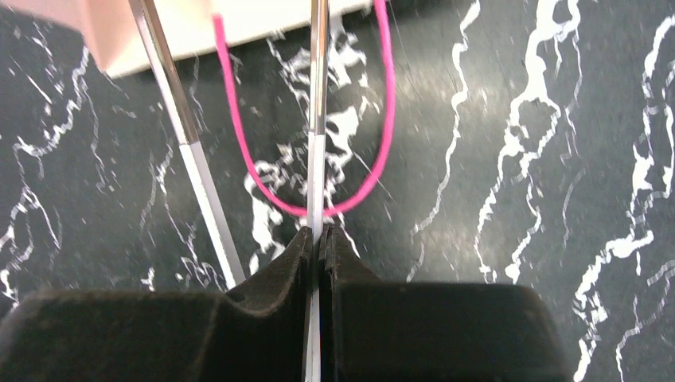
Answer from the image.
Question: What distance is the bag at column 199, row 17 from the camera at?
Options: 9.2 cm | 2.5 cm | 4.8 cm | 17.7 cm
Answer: 17.7 cm

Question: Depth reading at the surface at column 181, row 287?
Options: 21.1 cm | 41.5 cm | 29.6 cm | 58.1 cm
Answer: 21.1 cm

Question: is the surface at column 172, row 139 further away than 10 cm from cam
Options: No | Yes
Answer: Yes

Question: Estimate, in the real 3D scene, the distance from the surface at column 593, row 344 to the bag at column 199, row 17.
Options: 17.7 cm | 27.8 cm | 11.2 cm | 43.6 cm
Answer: 27.8 cm

